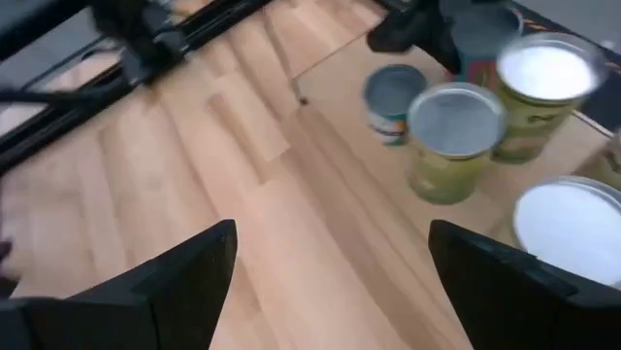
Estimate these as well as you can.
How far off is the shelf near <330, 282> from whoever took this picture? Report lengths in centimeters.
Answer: 34.9 cm
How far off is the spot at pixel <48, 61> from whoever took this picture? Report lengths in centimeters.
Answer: 72.0 cm
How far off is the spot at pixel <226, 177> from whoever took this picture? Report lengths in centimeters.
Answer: 44.7 cm
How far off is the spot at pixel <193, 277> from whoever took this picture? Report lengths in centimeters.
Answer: 7.5 cm
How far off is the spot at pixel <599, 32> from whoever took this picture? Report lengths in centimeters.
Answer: 134.7 cm
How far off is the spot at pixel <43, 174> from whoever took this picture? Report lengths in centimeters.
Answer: 55.0 cm
